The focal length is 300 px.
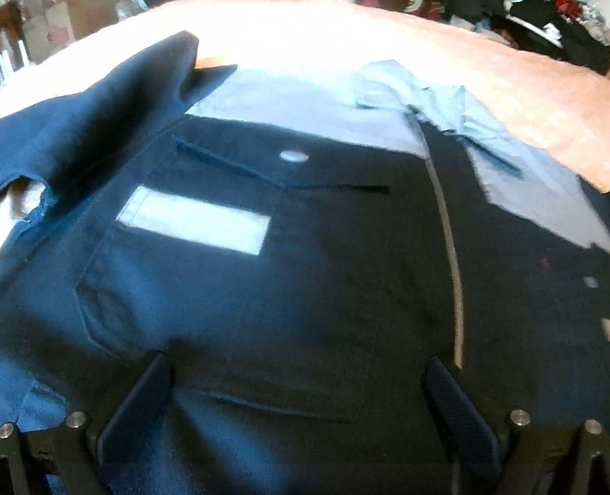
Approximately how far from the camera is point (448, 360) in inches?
3.65

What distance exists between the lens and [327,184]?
168 millimetres

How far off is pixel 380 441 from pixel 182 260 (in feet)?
0.364

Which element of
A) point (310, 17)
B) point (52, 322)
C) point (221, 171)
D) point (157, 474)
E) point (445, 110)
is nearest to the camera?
point (157, 474)

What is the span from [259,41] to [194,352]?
441 mm

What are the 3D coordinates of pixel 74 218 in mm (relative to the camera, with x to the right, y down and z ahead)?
(-133, -19, 138)

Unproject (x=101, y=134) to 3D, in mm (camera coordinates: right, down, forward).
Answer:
(-141, -82, 165)

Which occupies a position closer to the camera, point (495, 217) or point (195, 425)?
point (195, 425)

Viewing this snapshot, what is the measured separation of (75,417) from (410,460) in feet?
0.359

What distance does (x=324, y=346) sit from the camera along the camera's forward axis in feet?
0.365

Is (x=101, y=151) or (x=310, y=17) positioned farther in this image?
(x=310, y=17)

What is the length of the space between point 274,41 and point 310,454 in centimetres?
47.6

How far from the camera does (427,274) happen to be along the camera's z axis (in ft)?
0.450

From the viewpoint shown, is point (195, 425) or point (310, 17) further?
point (310, 17)

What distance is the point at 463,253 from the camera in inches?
5.86

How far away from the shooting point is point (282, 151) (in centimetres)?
18.4

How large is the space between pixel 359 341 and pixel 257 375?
0.042 meters

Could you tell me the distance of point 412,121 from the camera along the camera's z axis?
0.789ft

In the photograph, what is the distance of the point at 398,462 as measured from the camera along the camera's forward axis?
0.271 feet

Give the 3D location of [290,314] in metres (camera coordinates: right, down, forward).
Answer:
(-0.006, 0.027, 0.119)

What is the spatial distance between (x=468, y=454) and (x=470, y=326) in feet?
0.231

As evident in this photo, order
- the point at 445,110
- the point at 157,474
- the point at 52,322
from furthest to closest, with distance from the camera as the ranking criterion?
the point at 445,110 > the point at 52,322 > the point at 157,474

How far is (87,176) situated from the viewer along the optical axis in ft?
0.519
